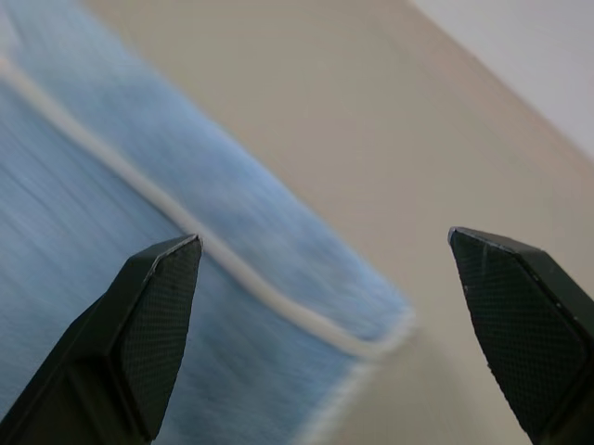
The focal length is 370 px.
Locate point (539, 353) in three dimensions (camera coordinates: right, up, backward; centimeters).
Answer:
(4.6, -2.4, -6.7)

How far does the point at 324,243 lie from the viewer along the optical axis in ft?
0.589

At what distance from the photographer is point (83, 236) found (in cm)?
13.4

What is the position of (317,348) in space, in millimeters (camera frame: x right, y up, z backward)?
(10, -50, -147)

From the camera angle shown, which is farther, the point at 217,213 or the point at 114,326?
the point at 217,213

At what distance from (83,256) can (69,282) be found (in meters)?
0.011

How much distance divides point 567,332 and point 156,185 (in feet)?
0.486

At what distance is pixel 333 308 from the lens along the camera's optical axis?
0.525 feet

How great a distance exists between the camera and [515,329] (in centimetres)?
7.4

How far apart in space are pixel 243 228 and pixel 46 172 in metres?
0.081

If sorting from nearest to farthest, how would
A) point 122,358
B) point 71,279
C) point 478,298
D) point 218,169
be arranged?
point 122,358 < point 478,298 < point 71,279 < point 218,169

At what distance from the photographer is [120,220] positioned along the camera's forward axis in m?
0.144

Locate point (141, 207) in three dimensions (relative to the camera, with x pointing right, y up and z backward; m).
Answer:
(-0.062, 0.006, -0.151)

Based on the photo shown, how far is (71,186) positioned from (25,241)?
1.12 inches

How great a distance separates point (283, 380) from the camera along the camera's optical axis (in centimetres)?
13.4

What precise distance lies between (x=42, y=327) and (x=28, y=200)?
50 mm

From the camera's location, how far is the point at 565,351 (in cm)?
6.1

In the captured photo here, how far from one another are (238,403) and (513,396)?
0.084 m

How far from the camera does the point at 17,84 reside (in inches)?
6.34

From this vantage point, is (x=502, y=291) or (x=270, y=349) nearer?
(x=502, y=291)

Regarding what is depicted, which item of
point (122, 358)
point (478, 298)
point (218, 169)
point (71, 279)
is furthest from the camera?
point (218, 169)

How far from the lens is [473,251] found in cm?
9.1

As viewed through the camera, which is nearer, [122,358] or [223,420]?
[122,358]
